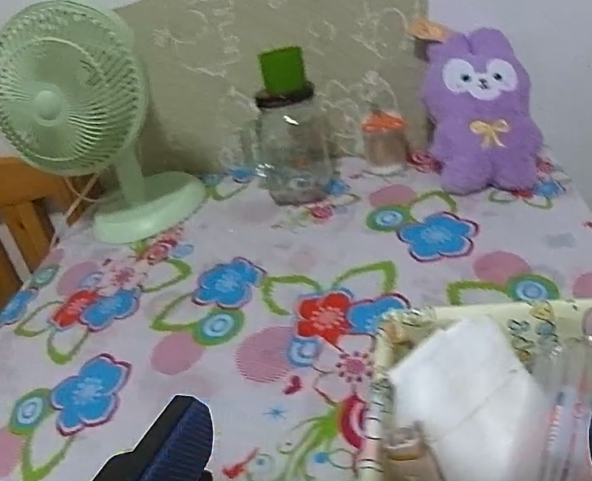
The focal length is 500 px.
Operator: Let me know the depth of the surface at (351,256). I need it in millimeters. Just the number.
Robot: 502
Operator: Let me know the depth of the surface at (361,334). I need it in millimeters. Just the number.
Robot: 403
Operator: Let me know the depth of the surface at (72,411). I need it in millimeters. Just the number.
Robot: 392
Operator: Let me know the depth of the surface at (345,414). I need it in millimeters. Just the number.
Robot: 337
